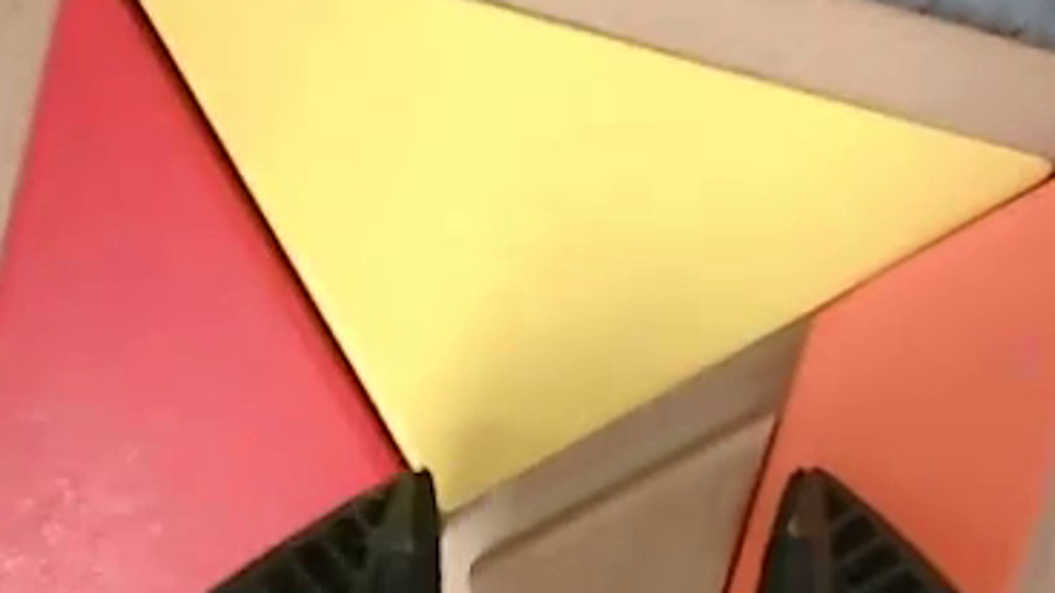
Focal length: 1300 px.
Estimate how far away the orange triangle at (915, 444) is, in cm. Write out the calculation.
Physical span ≈ 2.6 cm
Opposite edges: (786, 401), (1047, 488)
Span in the image = √((1047 - 786)² + (488 - 401)²) = 275 px
Distance = focal length × physical span / span in the image = 1300 × 2.6 / 275 = 12.3 cm
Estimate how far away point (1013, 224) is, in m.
0.123
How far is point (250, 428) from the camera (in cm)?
13.2
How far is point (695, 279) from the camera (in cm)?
12.7
